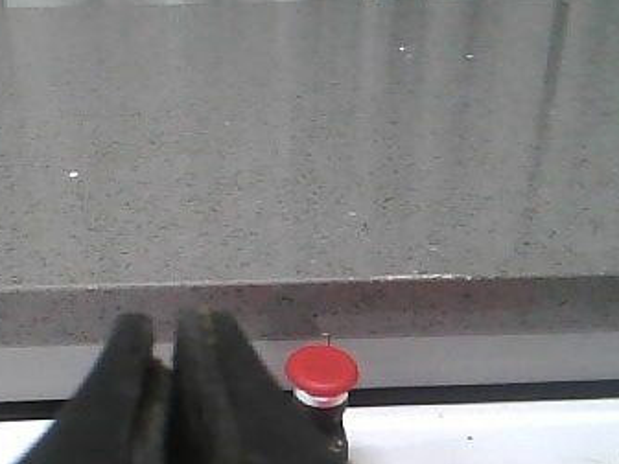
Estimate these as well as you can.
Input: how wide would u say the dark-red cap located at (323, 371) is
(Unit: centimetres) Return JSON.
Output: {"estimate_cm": 4}
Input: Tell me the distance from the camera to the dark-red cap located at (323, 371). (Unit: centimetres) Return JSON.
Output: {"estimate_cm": 49}
